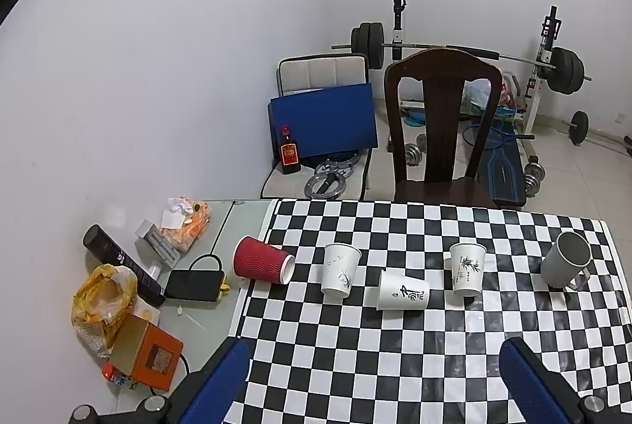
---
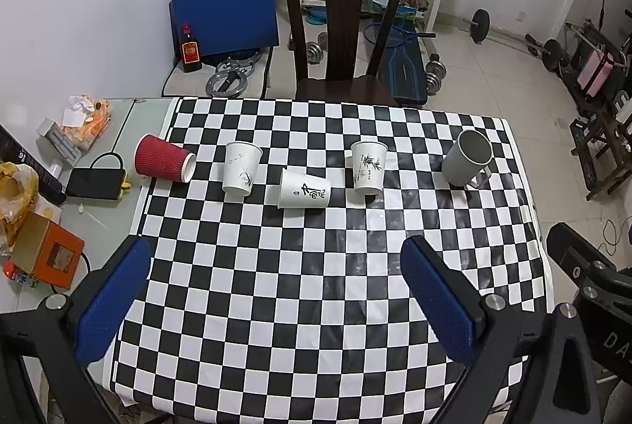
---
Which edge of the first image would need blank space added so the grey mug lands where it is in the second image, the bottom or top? bottom
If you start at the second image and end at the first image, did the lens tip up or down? up
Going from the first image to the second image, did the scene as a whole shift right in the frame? no
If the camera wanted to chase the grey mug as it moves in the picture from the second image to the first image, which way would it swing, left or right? right
